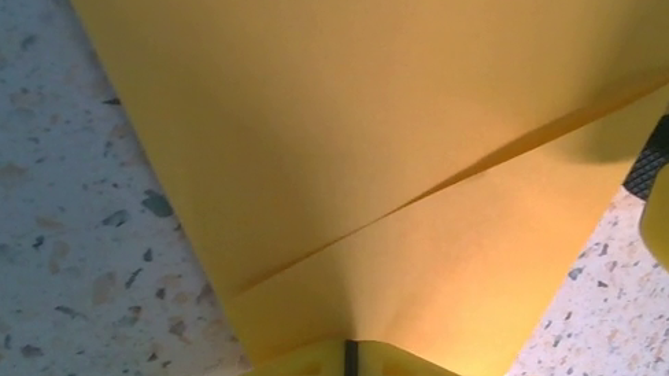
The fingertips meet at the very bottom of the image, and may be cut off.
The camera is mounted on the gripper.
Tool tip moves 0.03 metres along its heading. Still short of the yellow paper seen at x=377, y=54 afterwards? No.
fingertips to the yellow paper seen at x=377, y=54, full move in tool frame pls Right by 0.003 metres / up by 0.052 metres / forward by 0.014 metres.
